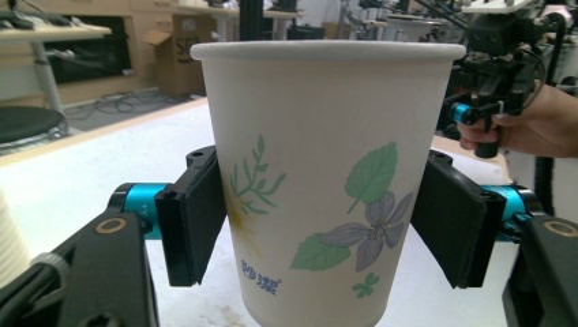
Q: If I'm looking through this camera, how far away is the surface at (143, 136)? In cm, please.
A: Around 42.1 centimetres.
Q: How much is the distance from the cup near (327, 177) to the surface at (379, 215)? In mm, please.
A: Around 19 millimetres.
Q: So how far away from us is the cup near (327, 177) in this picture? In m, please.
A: Around 0.065 metres.
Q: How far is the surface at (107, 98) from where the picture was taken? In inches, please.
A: Around 94.5 inches.
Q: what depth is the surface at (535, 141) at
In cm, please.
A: Around 30.0 centimetres.
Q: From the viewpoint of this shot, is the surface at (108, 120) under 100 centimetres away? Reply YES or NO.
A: NO.
